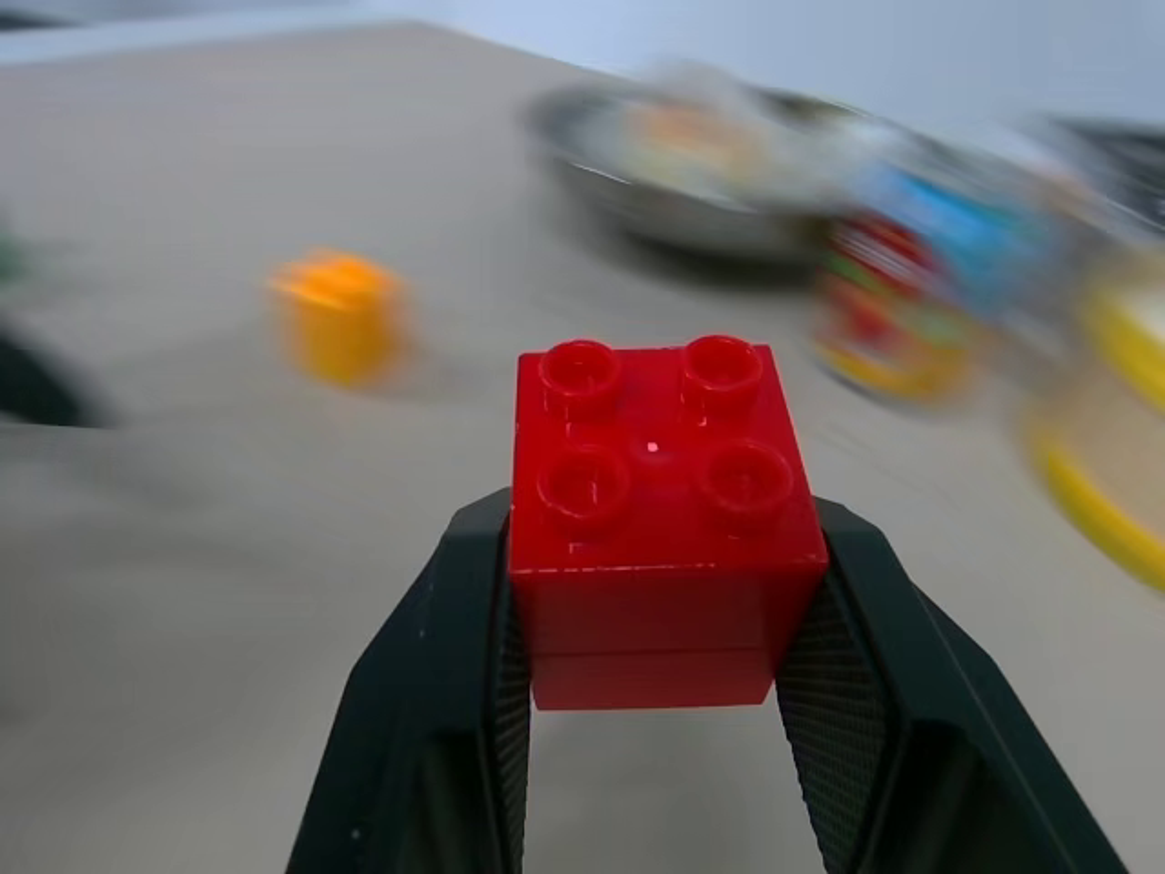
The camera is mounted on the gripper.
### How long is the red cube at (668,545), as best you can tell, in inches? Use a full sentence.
The longest side of the red cube at (668,545) is approximately 1.7 inches.

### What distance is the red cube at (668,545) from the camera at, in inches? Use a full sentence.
Along the camera's viewing axis, the red cube at (668,545) is 2.8 inches out.

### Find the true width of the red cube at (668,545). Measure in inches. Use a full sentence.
The red cube at (668,545) is approximately 1.2 inches in width.

